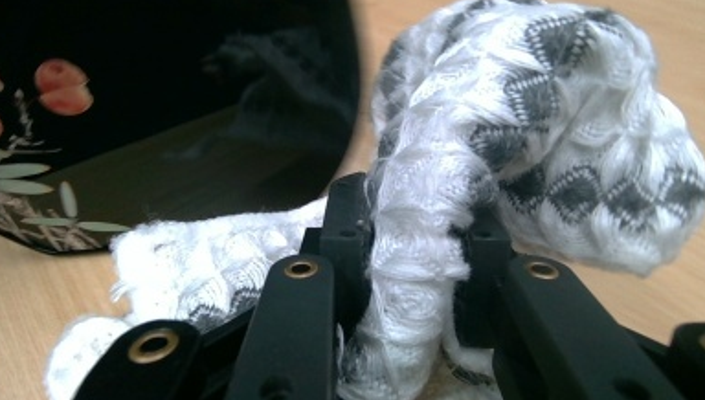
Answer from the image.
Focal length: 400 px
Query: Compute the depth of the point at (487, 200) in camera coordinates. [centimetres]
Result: 7.7 cm
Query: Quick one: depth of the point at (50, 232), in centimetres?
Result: 17.4 cm
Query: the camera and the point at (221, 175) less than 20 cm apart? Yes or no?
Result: Yes
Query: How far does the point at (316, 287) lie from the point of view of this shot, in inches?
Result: 2.7 in
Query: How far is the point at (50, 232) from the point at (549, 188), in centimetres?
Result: 19.4 cm
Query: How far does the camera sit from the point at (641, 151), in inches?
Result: 3.0 in
